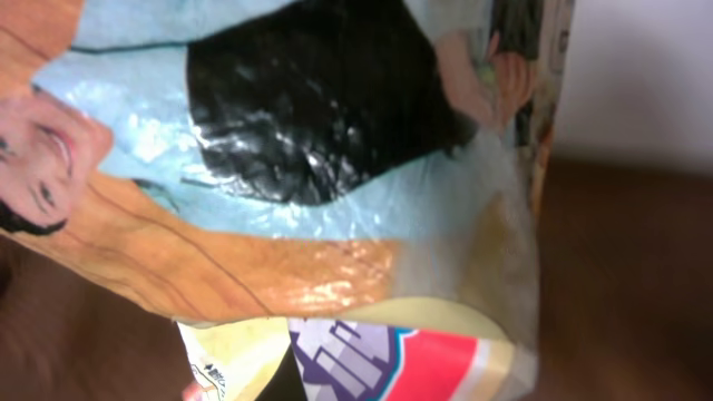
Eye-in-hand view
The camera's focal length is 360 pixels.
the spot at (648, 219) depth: 26.8 cm
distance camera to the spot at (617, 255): 26.3 cm
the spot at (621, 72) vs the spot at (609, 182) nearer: The spot at (621, 72)
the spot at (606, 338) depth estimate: 24.1 cm
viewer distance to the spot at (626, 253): 26.2 cm
